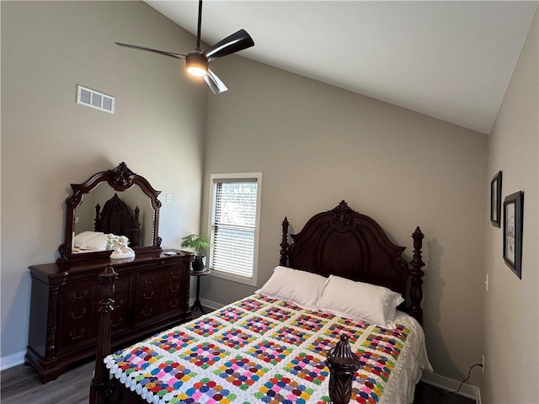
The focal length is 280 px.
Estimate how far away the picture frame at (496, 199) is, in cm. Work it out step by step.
Edge pixels: (498, 171), (498, 227)
True size ≈ 36.3 cm
Apparent size = 227 - 171 = 56 px
Depth = focal length * true size / apparent size = 280 * 36.3 / 56 = 181.5 cm
